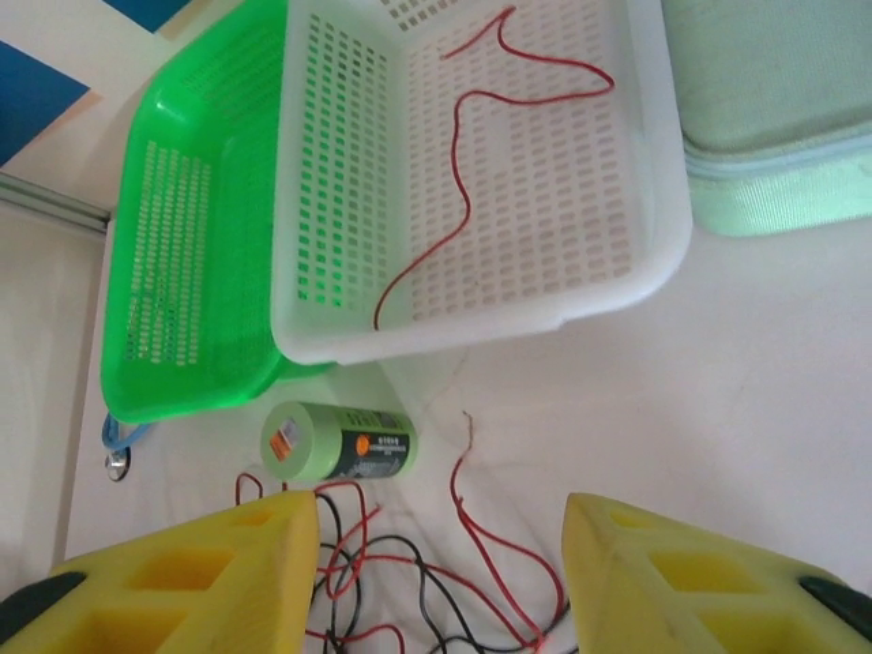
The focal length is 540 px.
Input: Distance from camera: which is greater, the green basket at (188, 348) or the small green-lidded jar?
Output: green basket
Input: Tell me how wide the small green-lidded jar is. Report lengths in cm.
Output: 4.5
Input: Report the longest visible dimension of the small green-lidded jar. Report lengths in cm.
Output: 11.2
Input: I want to know how far the white basket at (577, 232) is from the camera. Report lengths in cm.
Output: 35.7
